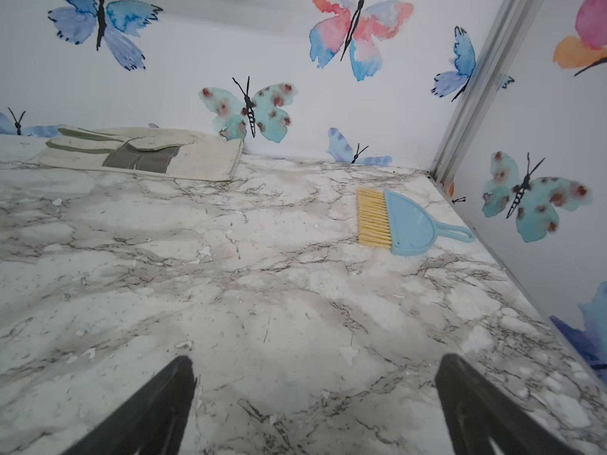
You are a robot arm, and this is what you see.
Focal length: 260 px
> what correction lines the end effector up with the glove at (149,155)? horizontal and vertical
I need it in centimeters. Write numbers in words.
Left by twenty-four centimetres and up by one centimetre
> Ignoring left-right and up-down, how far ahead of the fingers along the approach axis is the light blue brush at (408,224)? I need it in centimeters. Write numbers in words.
Twenty-five centimetres
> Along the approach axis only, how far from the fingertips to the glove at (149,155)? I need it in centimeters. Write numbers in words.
Thirty-two centimetres
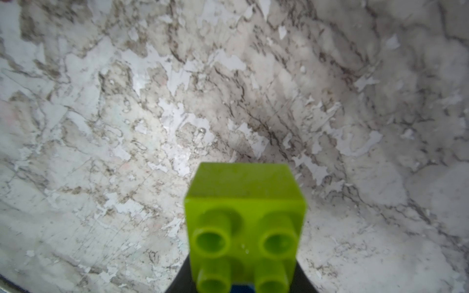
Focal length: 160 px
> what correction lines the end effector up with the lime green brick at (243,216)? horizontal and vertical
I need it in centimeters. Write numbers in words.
Right by zero centimetres and up by four centimetres
